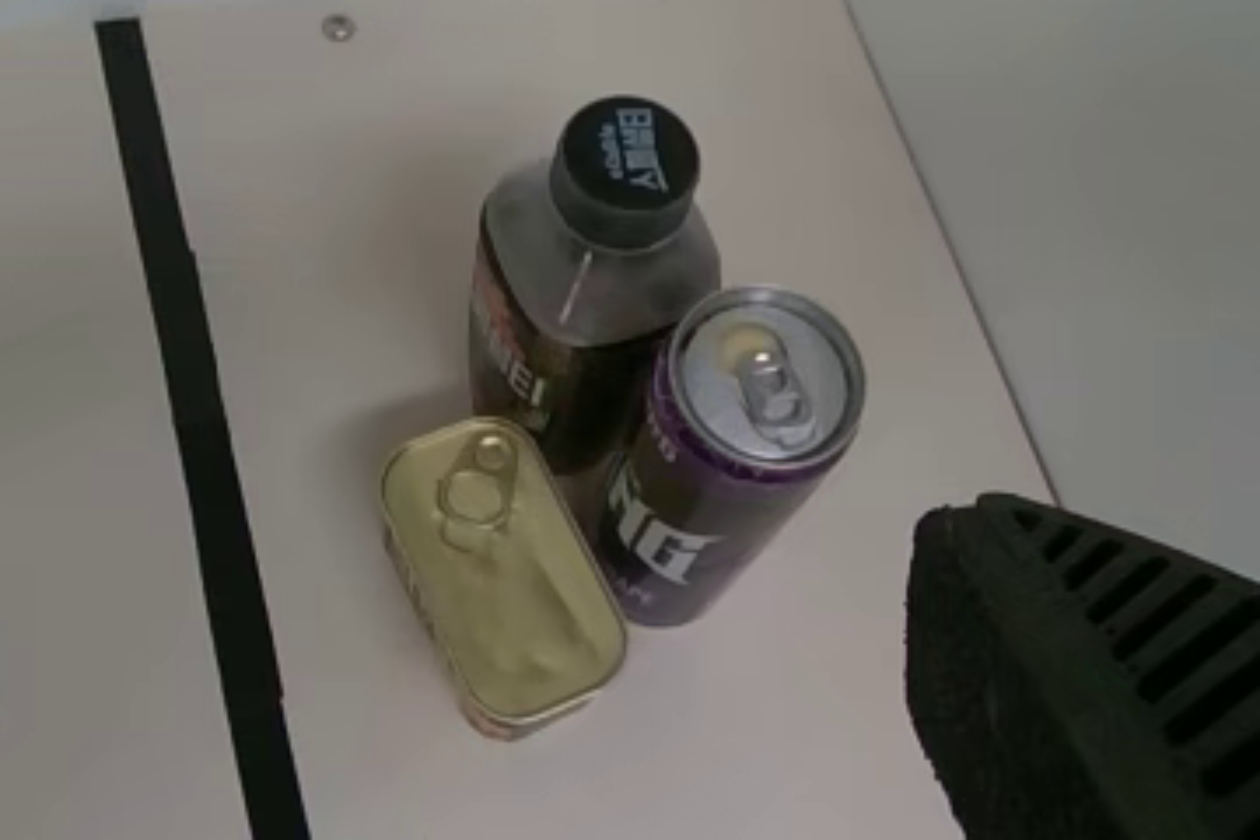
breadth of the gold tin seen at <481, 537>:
5.8 cm.
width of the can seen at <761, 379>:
5.2 cm.
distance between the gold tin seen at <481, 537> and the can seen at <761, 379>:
12.2 cm.
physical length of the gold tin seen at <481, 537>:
10.1 cm.
